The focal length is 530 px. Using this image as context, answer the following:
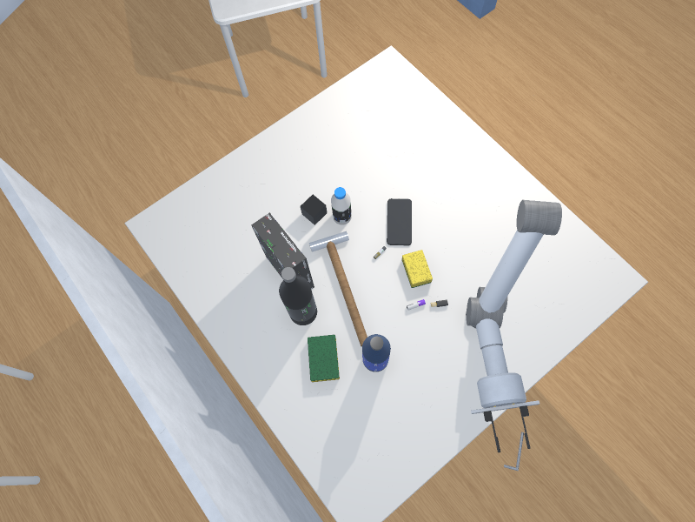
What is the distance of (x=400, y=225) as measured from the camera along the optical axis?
1520 millimetres

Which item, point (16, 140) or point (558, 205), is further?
point (16, 140)

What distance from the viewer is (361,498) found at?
1.271 m

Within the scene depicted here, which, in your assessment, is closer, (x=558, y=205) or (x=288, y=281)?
(x=558, y=205)

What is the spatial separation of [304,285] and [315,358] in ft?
0.754

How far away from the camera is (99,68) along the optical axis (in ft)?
8.474

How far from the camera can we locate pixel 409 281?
4.782 feet

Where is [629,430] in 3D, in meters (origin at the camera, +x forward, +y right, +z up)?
(1.900, 1.003, -0.601)

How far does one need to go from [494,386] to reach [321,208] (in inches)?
28.70

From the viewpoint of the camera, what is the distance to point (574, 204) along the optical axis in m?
2.231

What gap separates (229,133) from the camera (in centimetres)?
241.9

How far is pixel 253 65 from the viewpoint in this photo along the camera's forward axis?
2557 mm

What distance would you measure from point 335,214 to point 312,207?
72mm

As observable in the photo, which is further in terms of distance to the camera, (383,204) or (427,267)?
(383,204)

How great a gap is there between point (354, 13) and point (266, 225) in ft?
5.863

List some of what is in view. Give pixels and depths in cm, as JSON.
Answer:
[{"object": "cube", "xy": [314, 209], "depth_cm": 149.9}, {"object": "box", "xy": [281, 248], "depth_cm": 128.0}, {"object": "bottle", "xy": [297, 297], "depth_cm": 124.2}]

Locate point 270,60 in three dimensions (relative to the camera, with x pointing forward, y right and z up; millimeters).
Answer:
(2565, -369, 962)

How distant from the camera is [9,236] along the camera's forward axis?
89.21 inches
